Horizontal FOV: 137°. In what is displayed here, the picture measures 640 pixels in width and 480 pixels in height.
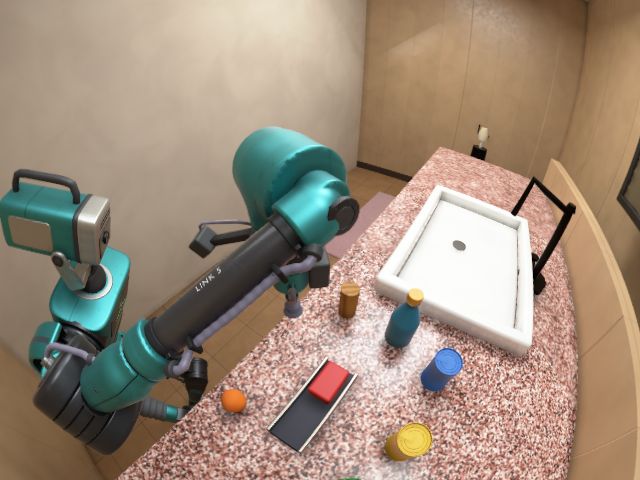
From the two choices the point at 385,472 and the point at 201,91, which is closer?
the point at 385,472

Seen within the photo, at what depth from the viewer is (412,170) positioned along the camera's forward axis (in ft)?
9.96

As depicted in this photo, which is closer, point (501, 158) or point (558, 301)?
point (558, 301)

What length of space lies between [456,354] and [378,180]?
290.6cm

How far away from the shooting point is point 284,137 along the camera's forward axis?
17.9cm

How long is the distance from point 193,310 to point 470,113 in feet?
9.90

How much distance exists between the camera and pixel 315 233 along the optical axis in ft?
0.50

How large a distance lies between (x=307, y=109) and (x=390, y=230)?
5.697 feet

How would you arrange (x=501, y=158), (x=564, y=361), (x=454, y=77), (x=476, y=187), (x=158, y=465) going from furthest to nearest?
(x=501, y=158)
(x=454, y=77)
(x=476, y=187)
(x=564, y=361)
(x=158, y=465)

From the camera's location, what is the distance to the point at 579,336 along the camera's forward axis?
1.628 feet

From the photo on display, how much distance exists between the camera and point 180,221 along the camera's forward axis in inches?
61.29

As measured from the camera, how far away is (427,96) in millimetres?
2442

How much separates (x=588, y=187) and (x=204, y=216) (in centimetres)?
275.3

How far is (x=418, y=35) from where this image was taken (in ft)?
6.86

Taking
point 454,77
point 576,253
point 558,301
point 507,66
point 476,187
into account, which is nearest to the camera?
point 558,301

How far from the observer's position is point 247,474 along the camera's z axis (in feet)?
1.10

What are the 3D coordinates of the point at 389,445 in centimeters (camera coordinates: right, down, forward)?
(12.2, 36.1, 36.1)

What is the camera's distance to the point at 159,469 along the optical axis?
308 millimetres

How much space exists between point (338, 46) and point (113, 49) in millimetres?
2049

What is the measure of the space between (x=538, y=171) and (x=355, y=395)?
2954mm

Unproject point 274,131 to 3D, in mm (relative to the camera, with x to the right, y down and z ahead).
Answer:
(-35, -83, 190)

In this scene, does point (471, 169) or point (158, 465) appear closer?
point (158, 465)

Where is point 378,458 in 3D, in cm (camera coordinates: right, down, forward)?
(10.7, 40.1, 36.7)
